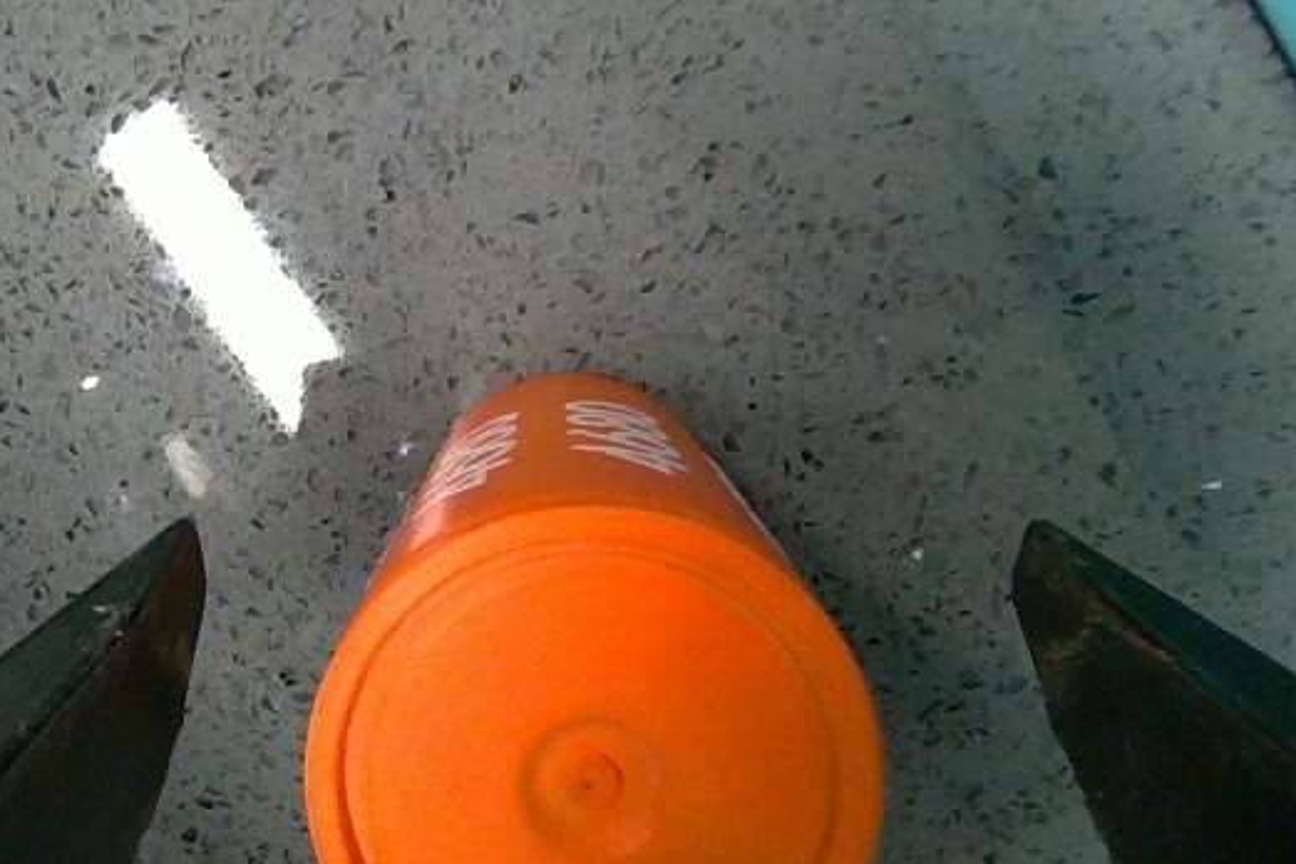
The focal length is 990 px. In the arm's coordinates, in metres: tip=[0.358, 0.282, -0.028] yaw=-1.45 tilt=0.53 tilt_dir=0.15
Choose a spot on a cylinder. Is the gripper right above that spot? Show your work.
Cylinder: pixel (594, 708)
Going straight down, the gripper lands at: (585, 546)
Error right in the picture ≈ -0.001 m
Error up in the picture ≈ -0.006 m
Picture right, in the arm's axes = (cos(yaw), sin(yaw)) = (cos(-1.45), sin(-1.45)) = (0.121, -0.993)
Picture up, in the arm's axes = (-sin(yaw), cos(yaw)) = (0.993, 0.121)
Move = error right × picture right + error up × picture up = -0.001 × (0.121, -0.993) + (-0.006) × (0.993, 0.121) = (-0.006, 0.000) m
Goal = tip + move = (0.358, 0.282) + (-0.006, 0.000) = (0.352, 0.282) m
Length of the move = √((-0.006)² + 0.000²) = 0.006 m
Lined up (within 0.02 m)? 0.006 < 0.02, so yes
